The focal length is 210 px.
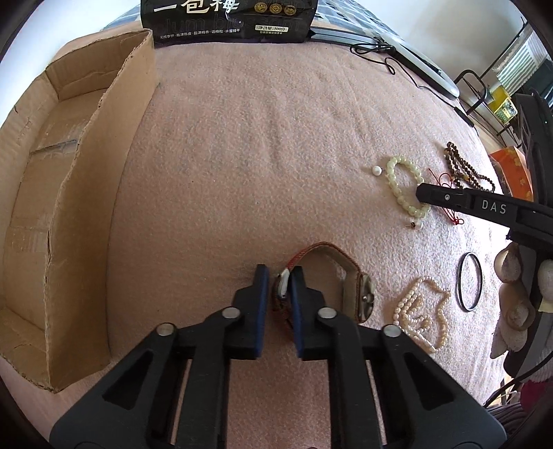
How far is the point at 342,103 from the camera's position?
0.192 metres

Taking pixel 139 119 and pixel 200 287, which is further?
pixel 139 119

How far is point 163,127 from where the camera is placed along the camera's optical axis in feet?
0.466

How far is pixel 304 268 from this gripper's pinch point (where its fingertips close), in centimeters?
1.7

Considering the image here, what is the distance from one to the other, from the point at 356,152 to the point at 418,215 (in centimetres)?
8.0

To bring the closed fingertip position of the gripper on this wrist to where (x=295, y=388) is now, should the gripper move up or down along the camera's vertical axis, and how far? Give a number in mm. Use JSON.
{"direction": "down", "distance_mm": 72}

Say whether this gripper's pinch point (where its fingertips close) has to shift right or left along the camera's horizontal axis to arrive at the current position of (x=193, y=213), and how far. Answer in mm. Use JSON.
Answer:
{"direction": "left", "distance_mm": 52}

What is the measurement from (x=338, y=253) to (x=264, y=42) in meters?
0.285

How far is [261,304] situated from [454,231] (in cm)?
21.5

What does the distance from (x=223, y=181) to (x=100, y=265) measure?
0.321 feet

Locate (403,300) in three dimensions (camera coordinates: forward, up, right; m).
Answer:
(0.132, -0.063, 0.095)

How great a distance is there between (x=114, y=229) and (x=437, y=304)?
26.1cm

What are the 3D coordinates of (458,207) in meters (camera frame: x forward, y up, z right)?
(0.132, 0.009, 0.155)

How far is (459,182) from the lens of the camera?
19.7 centimetres

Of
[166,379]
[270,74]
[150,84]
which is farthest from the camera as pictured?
[270,74]

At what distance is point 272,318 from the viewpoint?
0.376 feet

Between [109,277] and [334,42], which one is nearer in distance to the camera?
[109,277]

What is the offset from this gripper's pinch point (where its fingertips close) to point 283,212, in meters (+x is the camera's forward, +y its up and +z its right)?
(0.007, 0.038, 0.004)

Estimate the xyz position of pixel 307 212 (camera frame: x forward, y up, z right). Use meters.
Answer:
(0.141, 0.004, 0.020)

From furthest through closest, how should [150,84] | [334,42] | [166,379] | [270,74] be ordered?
1. [334,42]
2. [270,74]
3. [150,84]
4. [166,379]

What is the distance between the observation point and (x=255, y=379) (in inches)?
3.93

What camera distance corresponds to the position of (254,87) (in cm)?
17.5

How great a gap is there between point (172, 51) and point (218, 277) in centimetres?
26.9

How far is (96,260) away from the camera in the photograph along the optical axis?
0.088 m

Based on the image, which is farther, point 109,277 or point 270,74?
point 270,74

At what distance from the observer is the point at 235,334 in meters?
0.071

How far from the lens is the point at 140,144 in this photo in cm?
13.3
